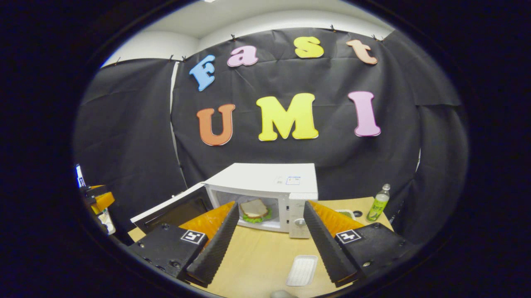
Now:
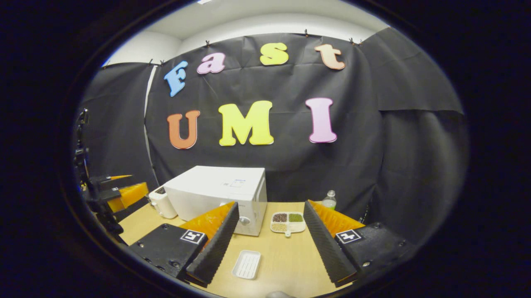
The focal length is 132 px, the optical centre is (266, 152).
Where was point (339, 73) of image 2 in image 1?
[373, 68]
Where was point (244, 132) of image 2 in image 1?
[286, 125]
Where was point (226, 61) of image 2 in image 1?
[259, 54]
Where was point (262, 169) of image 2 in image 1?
[312, 165]
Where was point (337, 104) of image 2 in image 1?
[377, 97]
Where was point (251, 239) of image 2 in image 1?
[302, 242]
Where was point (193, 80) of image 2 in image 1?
[224, 73]
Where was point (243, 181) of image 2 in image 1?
[298, 177]
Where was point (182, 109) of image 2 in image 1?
[214, 103]
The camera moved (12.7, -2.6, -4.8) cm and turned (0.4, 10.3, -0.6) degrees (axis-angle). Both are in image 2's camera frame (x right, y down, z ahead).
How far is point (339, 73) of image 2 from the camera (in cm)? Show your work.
Match in image 1: (373, 68)
Lens distortion: too large to triangulate
Estimated depth ≈ 62.1 cm
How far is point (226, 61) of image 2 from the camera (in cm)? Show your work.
Match in image 1: (259, 54)
Lens distortion: too large to triangulate
Estimated depth ≈ 71.7 cm
